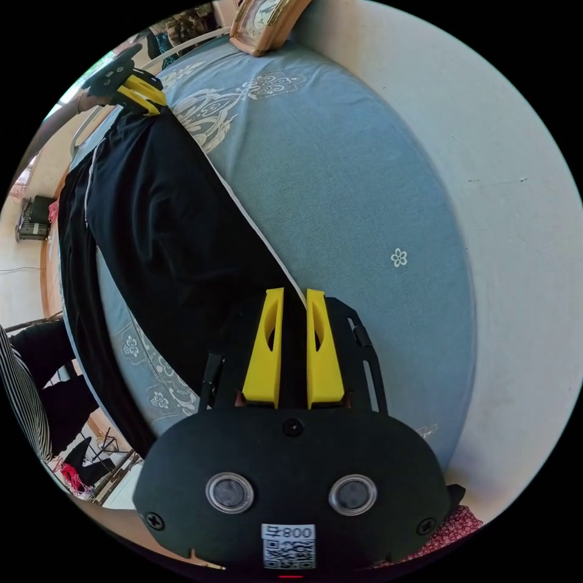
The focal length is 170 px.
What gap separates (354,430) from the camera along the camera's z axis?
4.2cm

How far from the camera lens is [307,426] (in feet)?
0.145

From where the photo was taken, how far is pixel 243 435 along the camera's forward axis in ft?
0.135

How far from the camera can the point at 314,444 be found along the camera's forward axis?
0.130 ft

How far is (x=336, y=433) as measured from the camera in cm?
4.2
